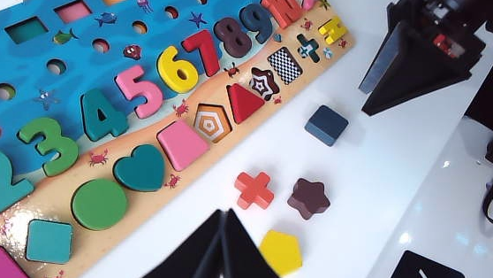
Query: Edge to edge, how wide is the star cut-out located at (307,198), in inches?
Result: Approx. 1.4 inches.
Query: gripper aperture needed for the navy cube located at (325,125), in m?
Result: Approx. 0.033 meters.
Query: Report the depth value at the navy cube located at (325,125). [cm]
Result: Approx. 39.5 centimeters.
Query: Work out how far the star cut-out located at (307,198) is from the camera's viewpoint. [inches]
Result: Approx. 14.5 inches.
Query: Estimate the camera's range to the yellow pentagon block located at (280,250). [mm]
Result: Approx. 346 millimeters.
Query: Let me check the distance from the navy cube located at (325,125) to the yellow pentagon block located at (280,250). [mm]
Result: Approx. 132 millimeters.
